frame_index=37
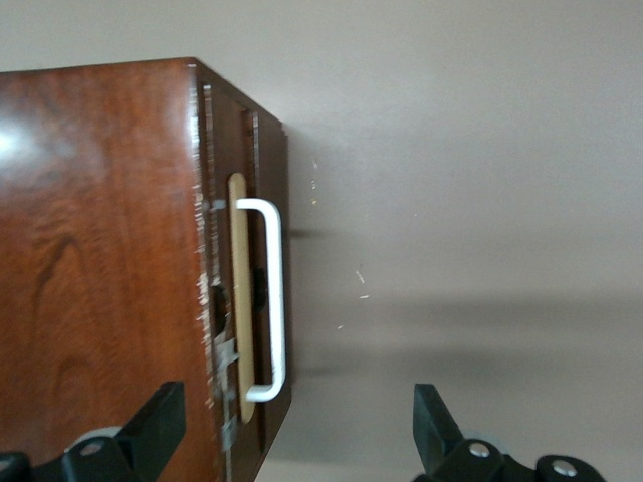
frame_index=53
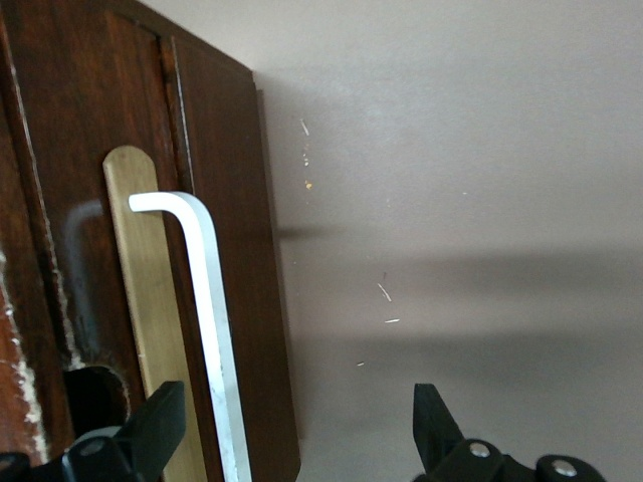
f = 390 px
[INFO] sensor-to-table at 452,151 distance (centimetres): 27.6
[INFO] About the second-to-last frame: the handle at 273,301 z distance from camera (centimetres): 30.8
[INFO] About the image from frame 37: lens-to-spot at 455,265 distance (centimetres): 43.9
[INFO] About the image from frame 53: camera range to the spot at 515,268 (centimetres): 27.9
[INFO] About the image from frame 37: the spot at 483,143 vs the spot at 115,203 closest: spot at 115,203
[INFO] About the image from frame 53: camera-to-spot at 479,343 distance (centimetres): 29.4
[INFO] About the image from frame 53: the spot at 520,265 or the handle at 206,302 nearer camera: handle at 206,302
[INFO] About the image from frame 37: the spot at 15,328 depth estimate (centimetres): 28.7
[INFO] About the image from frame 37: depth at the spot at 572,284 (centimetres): 42.2
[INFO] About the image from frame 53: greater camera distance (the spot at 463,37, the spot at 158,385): spot at 463,37
